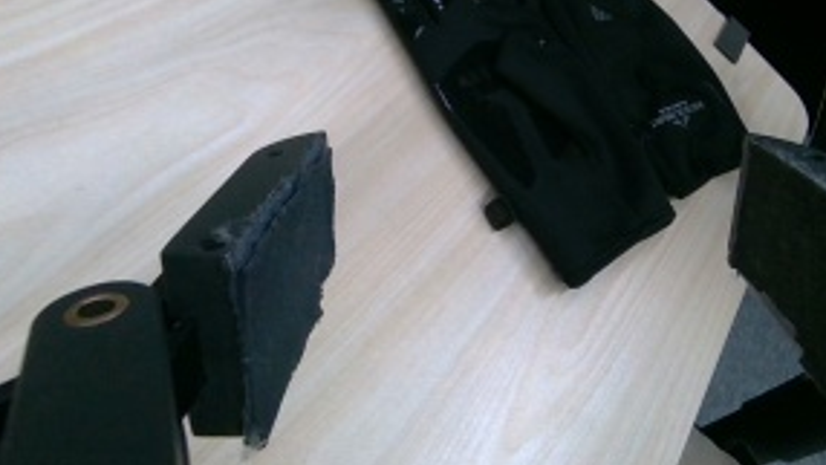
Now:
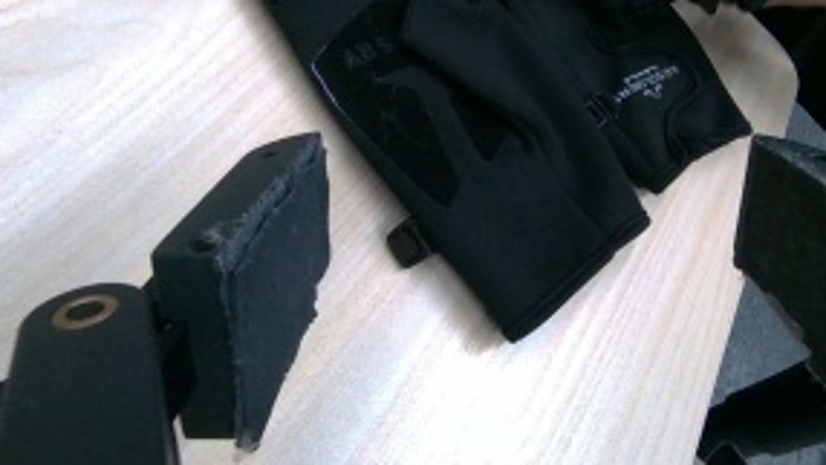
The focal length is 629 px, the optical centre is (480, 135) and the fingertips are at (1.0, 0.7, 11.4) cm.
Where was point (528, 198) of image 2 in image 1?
[584, 188]
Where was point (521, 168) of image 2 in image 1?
[579, 167]
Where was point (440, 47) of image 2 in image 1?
[522, 77]
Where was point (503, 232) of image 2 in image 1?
[567, 210]
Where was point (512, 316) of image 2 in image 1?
[572, 269]
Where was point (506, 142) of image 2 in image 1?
[569, 148]
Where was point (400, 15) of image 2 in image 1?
[495, 52]
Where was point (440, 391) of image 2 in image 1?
[519, 319]
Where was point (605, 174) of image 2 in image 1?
[641, 175]
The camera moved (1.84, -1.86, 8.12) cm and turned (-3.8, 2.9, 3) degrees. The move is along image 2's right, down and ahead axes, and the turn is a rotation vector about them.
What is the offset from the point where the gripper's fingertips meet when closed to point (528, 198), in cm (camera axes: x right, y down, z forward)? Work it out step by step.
Same point in image 1: (584, 188)
Lens distortion: small
With the camera's turn undone = (584, 188) rotated by (3.8, -2.9, -3) degrees = (553, 141)
Shift in y = 141 - 198 = -57 px
Pixels from centre = 141 - 135 = 6 px
Depth = (focal length * move down - pixels from centre * move ahead) / shift = (629 * (-1.86) - 6 * 8.12) / (-57) = (-1169.94 - 48.72) / (-57) = -1218.66 / (-57) = 21.4 cm
Right of the camera = (x - centre x) * depth / focal length = (528 - 480) * 21.4 / 629 = 1.6 cm
Down from the camera = (y - centre y) * depth / focal length = (198 - 135) * 21.4 / 629 = 2.1 cm
Offset = (right, down, depth) - fingertips = (1.6, 2.1, 21.4) - (1.0, 0.7, 11.4) = (0.6, 1.4, 10.0) cm
Between the fingers? no
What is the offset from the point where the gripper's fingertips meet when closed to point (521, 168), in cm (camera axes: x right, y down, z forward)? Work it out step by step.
Same point in image 1: (579, 167)
Lens distortion: small
With the camera's turn undone = (579, 167) rotated by (3.8, -2.9, -3) degrees = (547, 121)
Shift in y = 121 - 168 = -47 px
Pixels from centre = 121 - 135 = -14 px
Depth = (focal length * move down - pixels from centre * move ahead) / shift = (629 * (-1.86) - (-14) * 8.12) / (-47) = (-1169.94 - (-113.68)) / (-47) = -1056.26 / (-47) = 22.5 cm
Right of the camera = (x - centre x) * depth / focal length = (521 - 480) * 22.5 / 629 = 1.5 cm
Down from the camera = (y - centre y) * depth / focal length = (168 - 135) * 22.5 / 629 = 1.2 cm
Offset = (right, down, depth) - fingertips = (1.5, 1.2, 22.5) - (1.0, 0.7, 11.4) = (0.5, 0.5, 11.1) cm
Between the fingers? no
